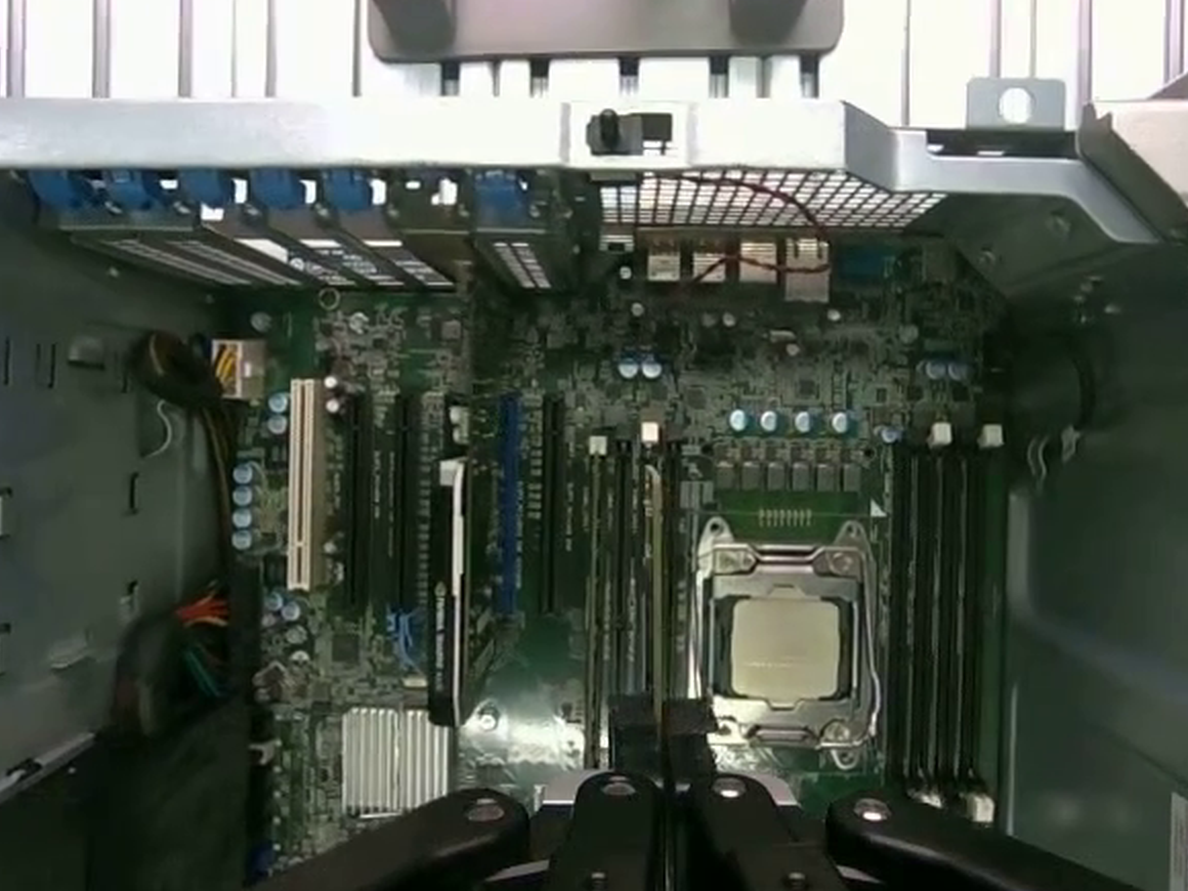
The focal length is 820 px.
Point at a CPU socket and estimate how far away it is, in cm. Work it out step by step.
Location: (787, 660)
Opposite edges: (787, 545), (787, 744)
Size in the image = 744 - 545 = 199 px
True size ≈ 8.1 cm
Depth = focal length × true size / size in the image = 820 × 8.1 / 199 = 33.4 cm
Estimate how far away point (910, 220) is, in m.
0.287
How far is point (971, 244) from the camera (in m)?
0.277
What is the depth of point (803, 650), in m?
0.327
